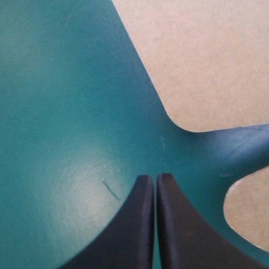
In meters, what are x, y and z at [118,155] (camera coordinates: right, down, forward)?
(-0.012, 0.015, 0.220)

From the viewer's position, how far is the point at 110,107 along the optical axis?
22.0 cm

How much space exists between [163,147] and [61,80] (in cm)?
9.4

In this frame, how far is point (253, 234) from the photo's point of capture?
0.641 ft

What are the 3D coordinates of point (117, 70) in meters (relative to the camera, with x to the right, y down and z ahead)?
(-0.012, -0.048, 0.217)

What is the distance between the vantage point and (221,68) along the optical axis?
0.646 feet

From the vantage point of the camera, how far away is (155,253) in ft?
0.689

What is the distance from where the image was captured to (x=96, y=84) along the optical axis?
22.1cm

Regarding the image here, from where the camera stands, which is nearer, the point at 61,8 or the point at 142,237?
the point at 142,237

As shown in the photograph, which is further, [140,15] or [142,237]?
[140,15]

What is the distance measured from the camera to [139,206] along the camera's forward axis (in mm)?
91

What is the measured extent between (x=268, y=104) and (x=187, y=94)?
0.180ft

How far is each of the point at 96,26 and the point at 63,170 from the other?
11.3 cm

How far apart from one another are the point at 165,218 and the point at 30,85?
18.4cm

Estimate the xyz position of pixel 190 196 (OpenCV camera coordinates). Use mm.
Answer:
(41, 45, 209)

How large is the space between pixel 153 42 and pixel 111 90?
1.85 inches

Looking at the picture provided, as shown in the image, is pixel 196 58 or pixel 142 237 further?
pixel 196 58

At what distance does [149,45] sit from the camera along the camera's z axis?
0.208 m

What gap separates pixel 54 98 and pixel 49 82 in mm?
13

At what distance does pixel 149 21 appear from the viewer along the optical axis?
0.675 feet

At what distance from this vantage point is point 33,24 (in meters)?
0.230
